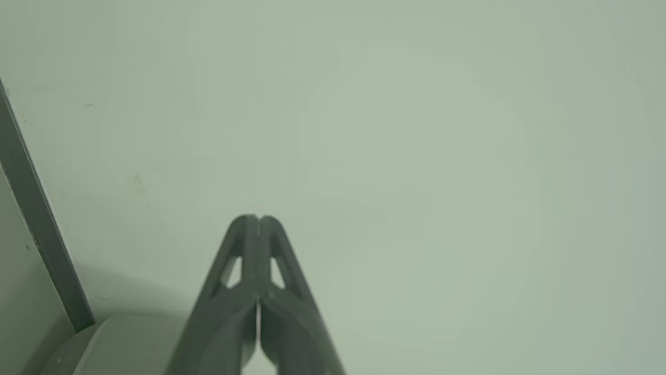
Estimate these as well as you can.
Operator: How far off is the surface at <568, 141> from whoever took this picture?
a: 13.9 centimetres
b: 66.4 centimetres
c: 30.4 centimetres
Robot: b: 66.4 centimetres
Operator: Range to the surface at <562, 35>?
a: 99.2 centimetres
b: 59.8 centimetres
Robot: b: 59.8 centimetres
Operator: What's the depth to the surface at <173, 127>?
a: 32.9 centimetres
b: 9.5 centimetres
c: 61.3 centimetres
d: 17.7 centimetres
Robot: c: 61.3 centimetres
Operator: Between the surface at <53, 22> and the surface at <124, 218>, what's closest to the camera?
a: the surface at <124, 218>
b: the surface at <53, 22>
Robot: b: the surface at <53, 22>
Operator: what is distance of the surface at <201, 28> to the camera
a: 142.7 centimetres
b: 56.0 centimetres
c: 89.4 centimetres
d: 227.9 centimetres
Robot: b: 56.0 centimetres
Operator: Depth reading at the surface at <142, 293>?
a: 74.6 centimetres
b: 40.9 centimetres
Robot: a: 74.6 centimetres
